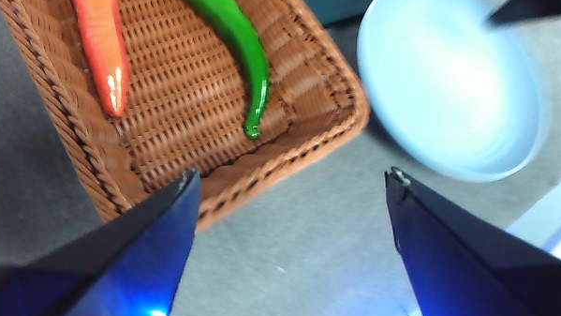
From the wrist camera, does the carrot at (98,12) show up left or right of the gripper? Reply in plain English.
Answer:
The carrot at (98,12) lies to the gripper's left.
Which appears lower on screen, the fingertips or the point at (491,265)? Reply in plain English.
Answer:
The point at (491,265) is lower in the picture.
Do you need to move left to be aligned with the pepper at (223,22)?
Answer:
Yes
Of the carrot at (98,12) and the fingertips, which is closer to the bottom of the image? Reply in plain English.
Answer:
The fingertips are nearer the bottom of the image than the carrot at (98,12).
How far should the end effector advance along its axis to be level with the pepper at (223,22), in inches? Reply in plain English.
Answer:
Depth-wise, along the approach, the pepper at (223,22) lies in front of the fingers by 9 in.
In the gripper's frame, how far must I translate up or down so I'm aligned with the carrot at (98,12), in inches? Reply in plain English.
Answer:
In the gripper's own frame, the vertical correction needed to align with the carrot at (98,12) is 1 in up.
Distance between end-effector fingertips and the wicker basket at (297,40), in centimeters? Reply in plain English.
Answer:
The distance from the fingertips to the wicker basket at (297,40) is 22 cm.
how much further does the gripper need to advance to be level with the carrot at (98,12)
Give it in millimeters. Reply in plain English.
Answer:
Only counting the approach direction, the carrot at (98,12) is forward of the fingertip plane by 187 mm.
